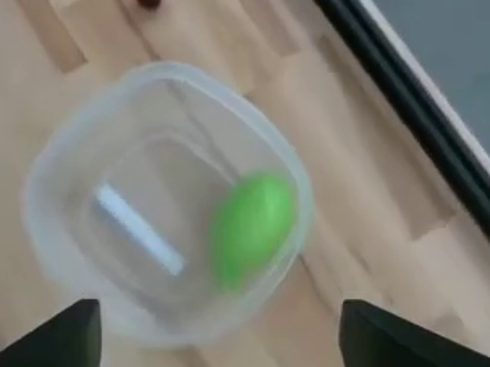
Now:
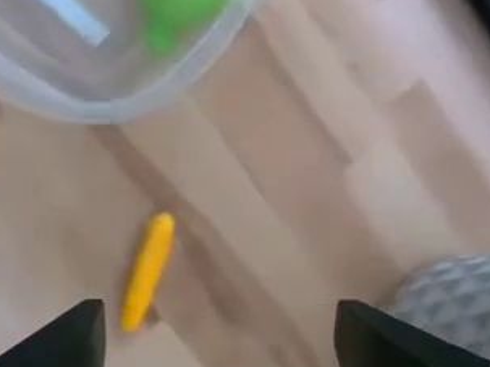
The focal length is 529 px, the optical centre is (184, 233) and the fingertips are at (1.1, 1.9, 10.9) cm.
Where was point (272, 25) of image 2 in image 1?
[319, 264]
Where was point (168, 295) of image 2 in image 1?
out of view
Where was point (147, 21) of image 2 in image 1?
[217, 260]
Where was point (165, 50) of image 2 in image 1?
[230, 283]
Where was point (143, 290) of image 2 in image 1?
out of view
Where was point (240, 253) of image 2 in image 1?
out of view
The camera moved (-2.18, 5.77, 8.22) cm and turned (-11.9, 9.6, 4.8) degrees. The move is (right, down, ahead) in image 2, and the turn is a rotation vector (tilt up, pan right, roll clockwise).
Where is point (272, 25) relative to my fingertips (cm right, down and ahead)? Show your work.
Same point in image 1: (319, 264)
Lens distortion: small
Without the rotation = (319, 264) rotated by (11.9, -9.6, -4.8) degrees = (226, 146)
Disparity in y = 146 - 25 = 121 px
Pixels from centre = 146 - 233 = -87 px
Depth = (focal length · move down - pixels from centre · move ahead) / disparity = (529 · 5.77 - (-87) · 8.22) / 121 = (3052.33 - (-715.14)) / 121 = 3767.47 / 121 = 31.1 cm
Right of the camera = (x - centre x) · depth / focal length = (272 - 184) · 31.1 / 529 = 5.2 cm
Down from the camera = (y - centre y) · depth / focal length = (25 - 233) · 31.1 / 529 = -12.2 cm
Offset = (right, down, depth) - fingertips = (5.2, -12.2, 31.1) - (1.1, 1.9, 10.9) = (4.1, -14.1, 20.2) cm
Between the fingers? no
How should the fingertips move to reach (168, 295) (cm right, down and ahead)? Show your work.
Same point in image 1: out of view, so can't triangulate
Estimated depth ≈ 30.9 cm
Right of the camera = (x - centre x) · depth / focal length = (168 - 184) · 30.9 / 529 = -0.9 cm
Down from the camera = (y - centre y) · depth / focal length = (295 - 233) · 30.9 / 529 = 3.6 cm
Offset = (right, down, depth) - fingertips = (-0.9, 3.6, 30.9) - (1.1, 1.9, 10.9) = (-2.0, 1.7, 20.0) cm
Between the fingers? no
